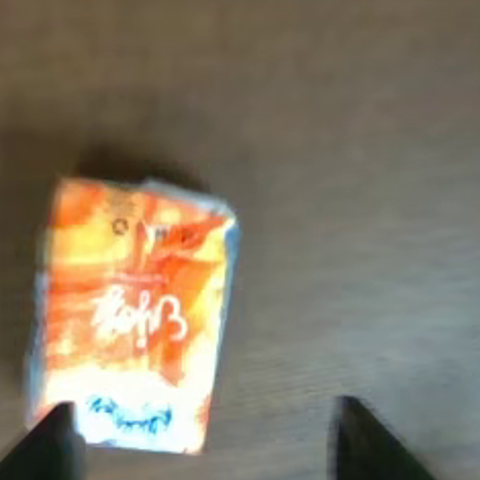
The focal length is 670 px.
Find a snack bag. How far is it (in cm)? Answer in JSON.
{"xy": [139, 248], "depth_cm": 18.6}
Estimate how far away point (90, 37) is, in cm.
20.4
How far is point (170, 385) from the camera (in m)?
0.191
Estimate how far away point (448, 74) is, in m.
0.228
